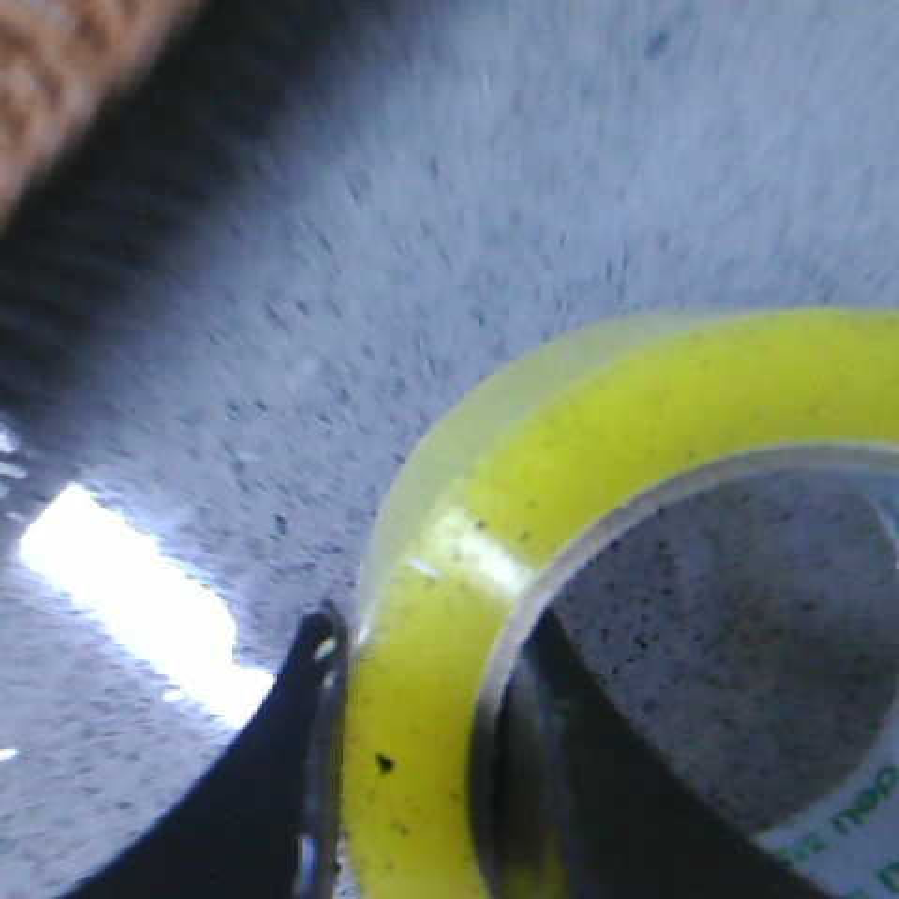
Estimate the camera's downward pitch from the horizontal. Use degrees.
83
